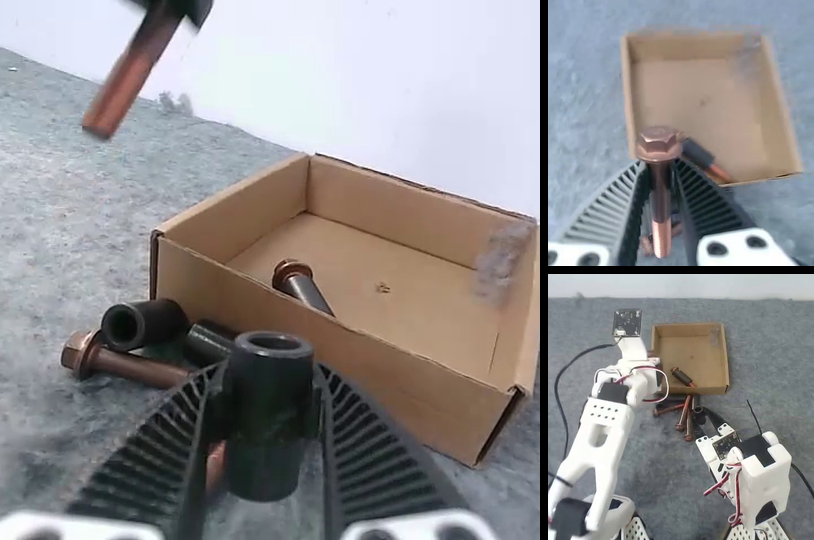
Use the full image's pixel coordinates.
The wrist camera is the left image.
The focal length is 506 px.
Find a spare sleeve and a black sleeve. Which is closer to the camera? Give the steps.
Spare sleeve: pixel (139, 324), depth ≈ 18.8 cm
Black sleeve: pixel (268, 433), depth ≈ 11.1 cm
Depths: 11.1 < 18.8
Closer to the camera: black sleeve
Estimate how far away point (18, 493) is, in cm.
14.8
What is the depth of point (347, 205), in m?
0.329
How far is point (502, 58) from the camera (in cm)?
36.5
